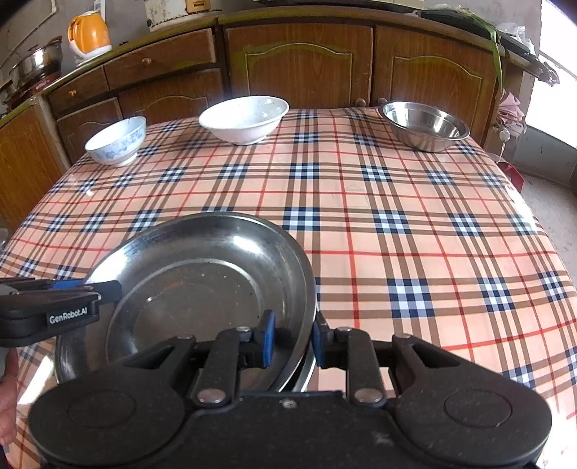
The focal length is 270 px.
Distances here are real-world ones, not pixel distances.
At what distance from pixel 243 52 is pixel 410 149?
0.49 metres

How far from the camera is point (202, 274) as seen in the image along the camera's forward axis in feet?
0.66

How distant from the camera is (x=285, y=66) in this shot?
0.57 m

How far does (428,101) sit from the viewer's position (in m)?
0.58

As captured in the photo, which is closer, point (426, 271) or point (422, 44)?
point (426, 271)

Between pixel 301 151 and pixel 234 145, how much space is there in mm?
119

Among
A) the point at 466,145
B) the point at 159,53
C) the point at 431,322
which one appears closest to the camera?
the point at 431,322

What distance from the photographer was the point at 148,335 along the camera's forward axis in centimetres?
17.2

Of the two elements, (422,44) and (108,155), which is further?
(422,44)

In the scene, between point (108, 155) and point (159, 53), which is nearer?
point (108, 155)

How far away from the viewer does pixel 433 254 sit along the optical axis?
9.92 inches

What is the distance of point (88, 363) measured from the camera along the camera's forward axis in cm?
13.9

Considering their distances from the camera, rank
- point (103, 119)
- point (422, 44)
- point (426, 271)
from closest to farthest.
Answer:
1. point (426, 271)
2. point (422, 44)
3. point (103, 119)

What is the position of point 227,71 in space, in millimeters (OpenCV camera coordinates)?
(-169, -498, 601)

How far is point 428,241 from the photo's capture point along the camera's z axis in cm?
26.4

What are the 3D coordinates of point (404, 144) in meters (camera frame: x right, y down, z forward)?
(0.204, -0.193, 0.420)

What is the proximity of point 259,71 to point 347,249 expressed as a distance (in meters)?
0.59

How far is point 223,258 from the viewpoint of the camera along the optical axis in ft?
0.68

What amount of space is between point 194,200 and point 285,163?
142mm

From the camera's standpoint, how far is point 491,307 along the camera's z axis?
8.02 inches

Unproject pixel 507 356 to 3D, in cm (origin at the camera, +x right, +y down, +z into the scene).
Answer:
(19.6, 9.3, 16.9)

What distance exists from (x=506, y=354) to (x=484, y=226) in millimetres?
171

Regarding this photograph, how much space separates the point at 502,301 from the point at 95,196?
59.1cm
